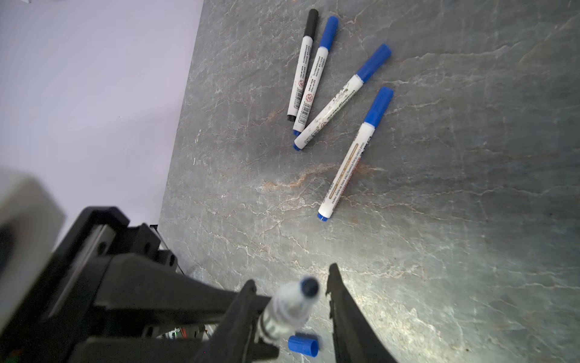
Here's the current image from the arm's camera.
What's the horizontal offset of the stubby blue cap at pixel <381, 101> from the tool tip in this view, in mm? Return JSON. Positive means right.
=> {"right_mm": 85}
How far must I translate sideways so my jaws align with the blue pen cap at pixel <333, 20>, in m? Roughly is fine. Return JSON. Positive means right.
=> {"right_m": 0.05}
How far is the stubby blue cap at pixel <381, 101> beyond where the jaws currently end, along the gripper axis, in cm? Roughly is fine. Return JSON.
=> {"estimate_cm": 14}
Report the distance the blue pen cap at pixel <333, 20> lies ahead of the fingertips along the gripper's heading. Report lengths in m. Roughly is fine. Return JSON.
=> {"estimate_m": 0.23}
